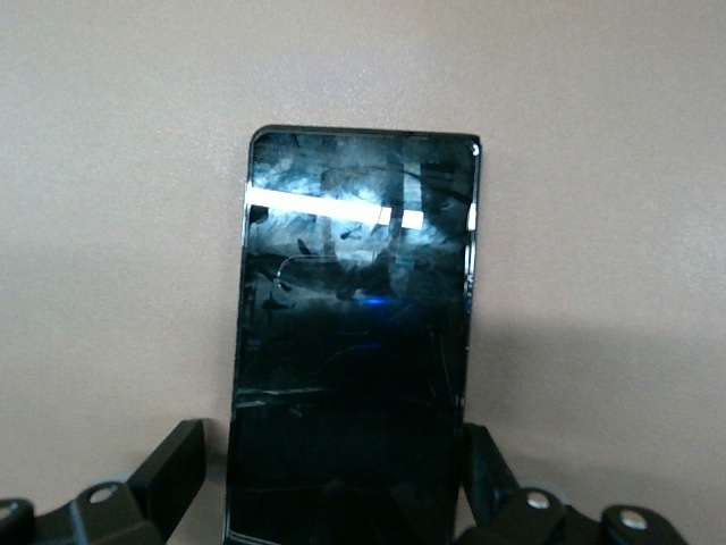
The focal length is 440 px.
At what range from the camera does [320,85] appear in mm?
145

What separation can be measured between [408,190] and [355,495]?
3.77 inches

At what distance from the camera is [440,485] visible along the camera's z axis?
134 millimetres

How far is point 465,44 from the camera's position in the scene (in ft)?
0.468

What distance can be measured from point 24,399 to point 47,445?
1.8cm

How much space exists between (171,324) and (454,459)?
102 mm

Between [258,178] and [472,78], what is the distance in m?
0.077

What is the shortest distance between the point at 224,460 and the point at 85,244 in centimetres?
8.8

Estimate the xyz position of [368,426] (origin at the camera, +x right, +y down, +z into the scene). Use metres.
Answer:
(0.001, 0.047, 0.135)

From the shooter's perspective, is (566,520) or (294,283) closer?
(566,520)

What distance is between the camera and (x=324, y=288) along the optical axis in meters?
0.136

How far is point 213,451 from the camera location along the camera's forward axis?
14.9cm

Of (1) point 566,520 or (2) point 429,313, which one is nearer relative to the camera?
(1) point 566,520

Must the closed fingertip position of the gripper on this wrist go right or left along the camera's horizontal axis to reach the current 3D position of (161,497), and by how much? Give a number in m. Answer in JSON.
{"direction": "left", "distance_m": 0.045}

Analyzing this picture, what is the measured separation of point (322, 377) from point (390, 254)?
43 millimetres

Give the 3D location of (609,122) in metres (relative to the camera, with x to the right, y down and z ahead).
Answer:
(0.079, -0.049, 0.141)

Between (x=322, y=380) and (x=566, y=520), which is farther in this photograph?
(x=322, y=380)

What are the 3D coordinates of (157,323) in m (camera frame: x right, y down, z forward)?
(-0.071, 0.017, 0.149)

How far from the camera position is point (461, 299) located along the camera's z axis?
0.438 ft

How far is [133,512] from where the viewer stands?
0.100 metres

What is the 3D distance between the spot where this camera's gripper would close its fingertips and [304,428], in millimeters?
31

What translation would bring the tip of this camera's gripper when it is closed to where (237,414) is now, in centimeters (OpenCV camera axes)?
(-3.0, -1.5, -2.6)

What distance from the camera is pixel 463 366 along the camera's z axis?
0.134m

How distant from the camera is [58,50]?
149mm
